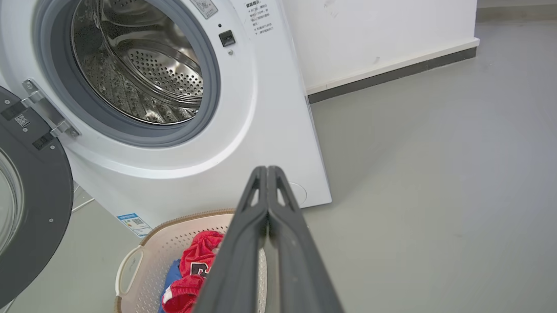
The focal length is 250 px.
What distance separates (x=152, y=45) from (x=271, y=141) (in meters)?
0.547

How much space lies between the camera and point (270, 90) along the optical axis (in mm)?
459

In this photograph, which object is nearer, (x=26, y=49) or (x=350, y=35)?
(x=26, y=49)

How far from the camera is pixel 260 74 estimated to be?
0.439 metres

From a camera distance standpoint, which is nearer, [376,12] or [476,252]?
[476,252]

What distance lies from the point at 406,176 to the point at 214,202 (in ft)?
1.693

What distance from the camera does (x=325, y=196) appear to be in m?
0.648

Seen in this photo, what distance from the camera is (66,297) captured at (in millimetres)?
720

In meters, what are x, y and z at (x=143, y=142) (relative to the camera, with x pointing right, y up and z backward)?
(-0.305, 0.031, -0.554)

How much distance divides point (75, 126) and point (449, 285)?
82.4 cm

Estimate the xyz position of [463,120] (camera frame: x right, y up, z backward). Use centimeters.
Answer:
(54.8, 10.7, -78.5)

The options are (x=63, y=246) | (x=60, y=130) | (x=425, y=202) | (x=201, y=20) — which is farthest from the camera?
(x=63, y=246)

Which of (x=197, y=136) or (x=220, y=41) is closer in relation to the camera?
(x=220, y=41)

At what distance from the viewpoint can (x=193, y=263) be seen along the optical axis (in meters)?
0.560

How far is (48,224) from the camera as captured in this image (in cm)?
48.2

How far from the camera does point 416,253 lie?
542mm

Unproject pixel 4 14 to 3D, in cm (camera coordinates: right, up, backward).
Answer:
(-46.4, 24.3, -38.5)

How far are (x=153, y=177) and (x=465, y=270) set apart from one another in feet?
2.260

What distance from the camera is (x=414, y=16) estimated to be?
3.024 feet

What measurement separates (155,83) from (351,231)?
2.526 feet

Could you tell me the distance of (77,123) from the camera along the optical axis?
0.522 metres

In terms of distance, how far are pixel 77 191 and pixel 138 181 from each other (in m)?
0.893

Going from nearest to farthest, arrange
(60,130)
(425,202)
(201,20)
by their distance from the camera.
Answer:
(201,20), (60,130), (425,202)
